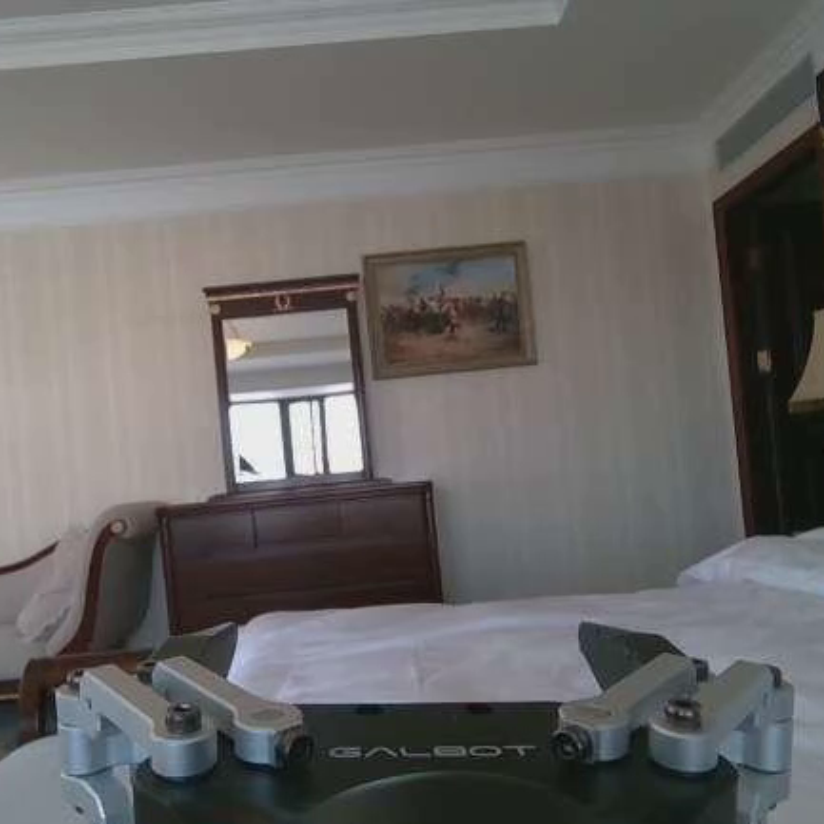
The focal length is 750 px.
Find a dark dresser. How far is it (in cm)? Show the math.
Location: (330, 547)
Edge pixels: (165, 569), (435, 535)
Span in the image = √((435 - 165)² + (569 - 535)²) = 272 px
True span ≈ 114.0 cm
Depth = focal length · true span / span in the image = 750 · 114.0 / 272 = 314.3 cm
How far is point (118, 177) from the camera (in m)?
3.60
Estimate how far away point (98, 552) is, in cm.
287.4
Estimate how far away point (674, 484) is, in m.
3.70
